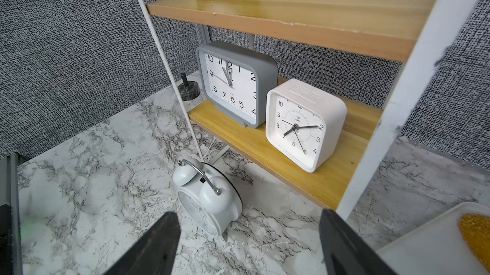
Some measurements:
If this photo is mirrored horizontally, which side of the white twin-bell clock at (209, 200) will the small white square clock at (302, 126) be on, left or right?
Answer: left
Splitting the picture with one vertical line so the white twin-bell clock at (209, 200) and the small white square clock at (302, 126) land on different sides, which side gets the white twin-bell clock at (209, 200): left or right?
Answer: left
